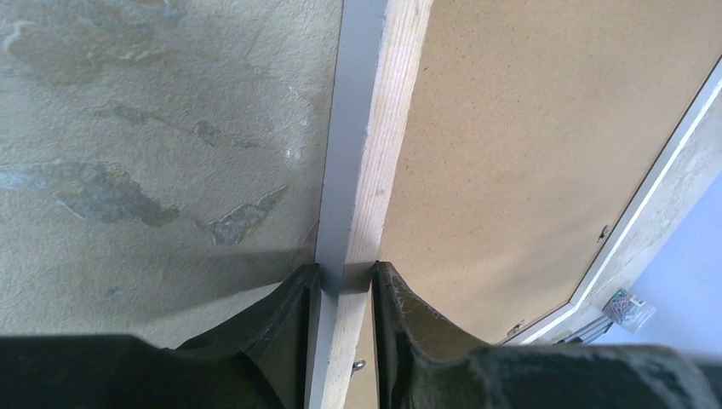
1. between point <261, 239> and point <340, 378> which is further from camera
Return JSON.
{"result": "point <340, 378>"}
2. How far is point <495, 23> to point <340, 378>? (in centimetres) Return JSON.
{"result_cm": 16.8}
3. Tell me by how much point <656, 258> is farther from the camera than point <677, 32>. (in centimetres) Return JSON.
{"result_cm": 46.3}
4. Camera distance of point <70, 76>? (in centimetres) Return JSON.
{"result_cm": 7.8}
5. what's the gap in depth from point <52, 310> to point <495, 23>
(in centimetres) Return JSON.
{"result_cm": 3.2}
